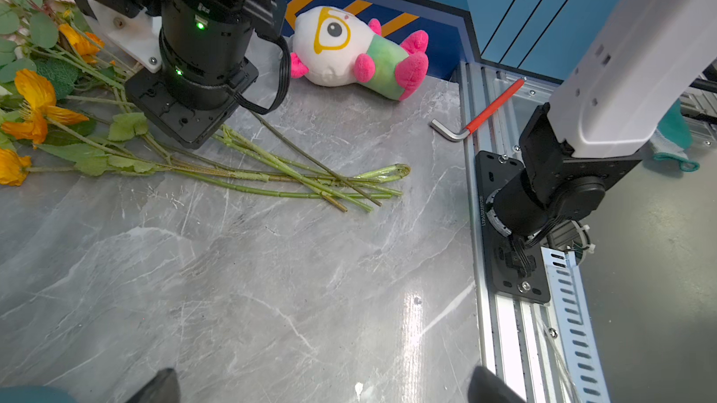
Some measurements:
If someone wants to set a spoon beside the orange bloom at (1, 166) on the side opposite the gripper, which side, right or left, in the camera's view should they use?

left

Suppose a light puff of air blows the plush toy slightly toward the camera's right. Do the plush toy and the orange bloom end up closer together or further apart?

further apart

